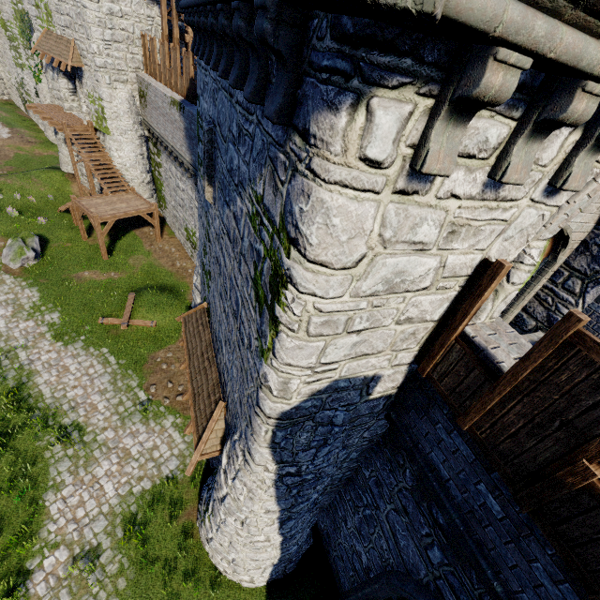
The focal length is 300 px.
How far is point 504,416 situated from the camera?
378cm

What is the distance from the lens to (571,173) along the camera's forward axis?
317 centimetres

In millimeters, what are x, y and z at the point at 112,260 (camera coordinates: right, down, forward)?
(-12956, -2760, 20781)

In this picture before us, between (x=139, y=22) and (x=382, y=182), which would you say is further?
(x=139, y=22)

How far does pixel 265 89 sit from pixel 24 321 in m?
19.2

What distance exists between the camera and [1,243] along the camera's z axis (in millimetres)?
20016

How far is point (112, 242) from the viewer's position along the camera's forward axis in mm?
22141

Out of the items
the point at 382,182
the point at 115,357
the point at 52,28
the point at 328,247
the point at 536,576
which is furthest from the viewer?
the point at 52,28

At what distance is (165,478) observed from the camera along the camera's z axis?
38.5 ft

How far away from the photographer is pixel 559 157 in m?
3.18

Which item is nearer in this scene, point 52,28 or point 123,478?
point 123,478

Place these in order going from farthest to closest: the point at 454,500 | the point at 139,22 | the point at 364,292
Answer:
the point at 139,22, the point at 454,500, the point at 364,292

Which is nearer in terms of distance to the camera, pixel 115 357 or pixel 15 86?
pixel 115 357

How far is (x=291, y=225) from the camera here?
10.2 ft

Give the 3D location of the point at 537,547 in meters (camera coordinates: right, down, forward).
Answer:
(2.98, 3.10, 3.77)

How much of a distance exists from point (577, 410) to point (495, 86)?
318cm

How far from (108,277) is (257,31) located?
826 inches

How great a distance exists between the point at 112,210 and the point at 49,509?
16.6 m

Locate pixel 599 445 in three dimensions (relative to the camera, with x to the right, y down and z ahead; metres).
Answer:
(2.90, 1.41, 2.91)

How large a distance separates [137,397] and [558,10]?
54.1ft

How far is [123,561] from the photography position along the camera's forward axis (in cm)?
976

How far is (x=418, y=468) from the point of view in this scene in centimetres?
570

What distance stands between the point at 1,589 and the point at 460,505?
1310 cm
